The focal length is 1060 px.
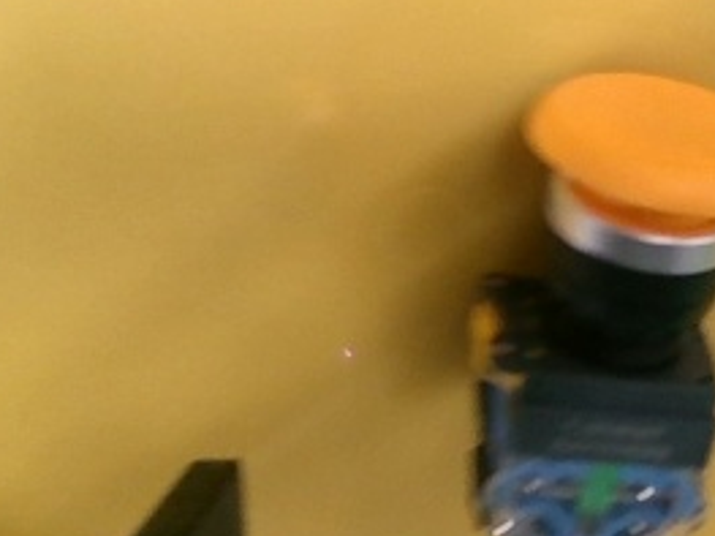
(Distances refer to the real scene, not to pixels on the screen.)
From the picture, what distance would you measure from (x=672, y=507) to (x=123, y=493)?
0.329ft

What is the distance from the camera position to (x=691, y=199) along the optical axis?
0.14 metres

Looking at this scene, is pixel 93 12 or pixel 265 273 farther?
pixel 265 273

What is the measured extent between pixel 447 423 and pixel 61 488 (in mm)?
71

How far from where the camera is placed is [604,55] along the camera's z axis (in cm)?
16.2

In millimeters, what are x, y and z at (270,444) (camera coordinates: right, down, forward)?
(-15, 31, 201)

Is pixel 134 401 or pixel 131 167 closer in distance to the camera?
pixel 131 167

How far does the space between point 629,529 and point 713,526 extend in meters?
0.05

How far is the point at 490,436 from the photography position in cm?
16.9

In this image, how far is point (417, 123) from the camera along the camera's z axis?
16.9 centimetres

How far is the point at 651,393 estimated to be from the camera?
157 mm

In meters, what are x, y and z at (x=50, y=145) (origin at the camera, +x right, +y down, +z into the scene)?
(-0.047, -0.020, 0.174)

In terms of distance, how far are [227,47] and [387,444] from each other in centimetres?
7.9

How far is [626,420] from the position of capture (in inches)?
6.29

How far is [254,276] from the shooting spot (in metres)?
0.18

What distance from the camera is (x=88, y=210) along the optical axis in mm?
180

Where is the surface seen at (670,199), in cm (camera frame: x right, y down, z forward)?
(4.2, -0.9, 13.8)

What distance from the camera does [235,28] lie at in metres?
0.16

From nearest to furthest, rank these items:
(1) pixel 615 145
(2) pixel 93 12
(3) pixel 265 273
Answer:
(1) pixel 615 145 → (2) pixel 93 12 → (3) pixel 265 273

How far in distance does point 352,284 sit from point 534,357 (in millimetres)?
38

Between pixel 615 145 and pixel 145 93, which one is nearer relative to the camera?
pixel 615 145

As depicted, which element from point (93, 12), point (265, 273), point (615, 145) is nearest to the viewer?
point (615, 145)
